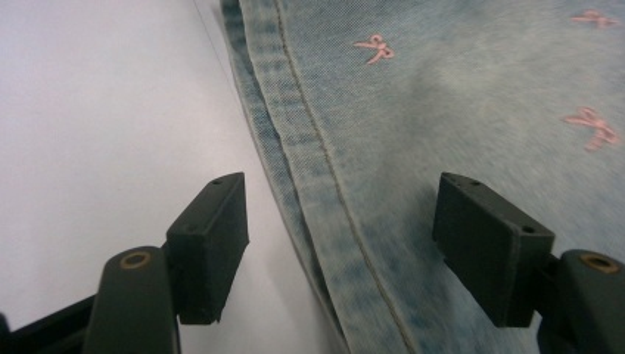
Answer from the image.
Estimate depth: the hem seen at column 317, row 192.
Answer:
12.7 cm
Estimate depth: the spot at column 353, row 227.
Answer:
10.0 cm
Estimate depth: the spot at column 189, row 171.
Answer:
13.1 cm
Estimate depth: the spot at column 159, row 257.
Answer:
6.4 cm
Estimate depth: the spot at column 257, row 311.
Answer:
11.2 cm
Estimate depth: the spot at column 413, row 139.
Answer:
13.4 cm
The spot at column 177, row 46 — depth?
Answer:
15.7 cm
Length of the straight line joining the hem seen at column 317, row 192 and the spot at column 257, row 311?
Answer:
4.9 cm
